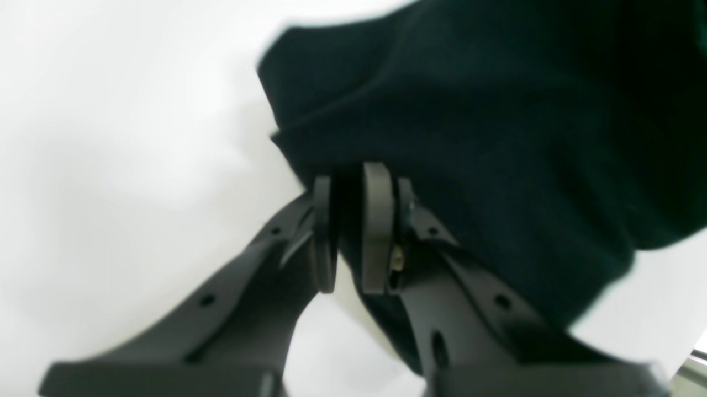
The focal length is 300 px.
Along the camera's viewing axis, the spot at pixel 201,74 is 14.3 cm out.
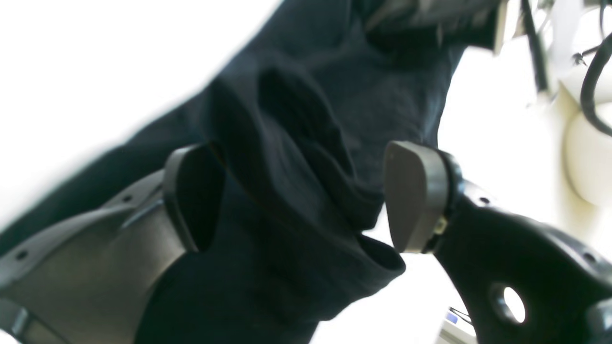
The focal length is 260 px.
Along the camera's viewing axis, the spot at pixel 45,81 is 13.5 cm out.
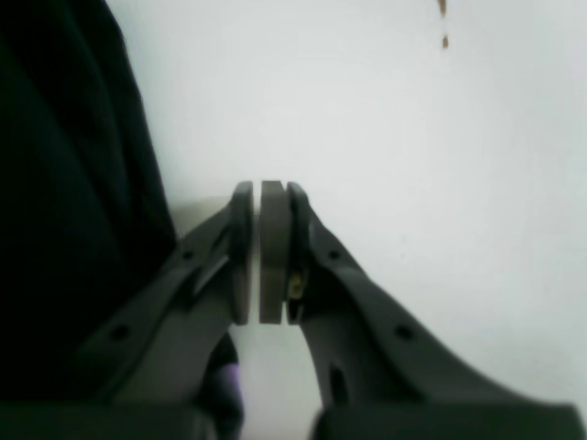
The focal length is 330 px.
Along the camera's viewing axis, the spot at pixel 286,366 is 11.8 cm out.
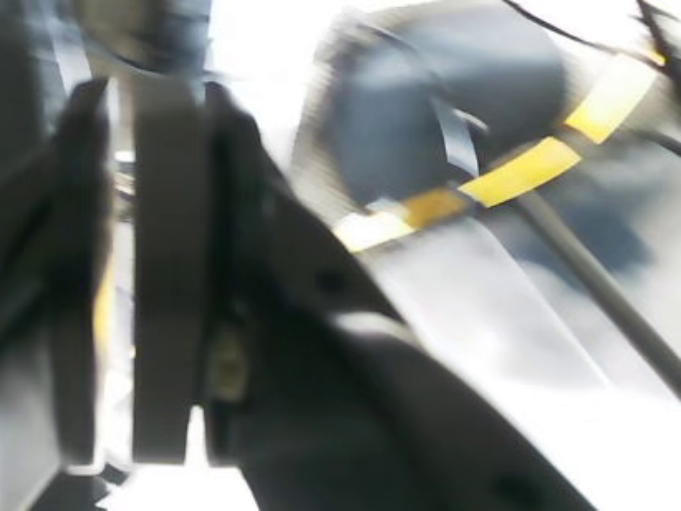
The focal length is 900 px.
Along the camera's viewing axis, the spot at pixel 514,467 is 7.0 cm out.
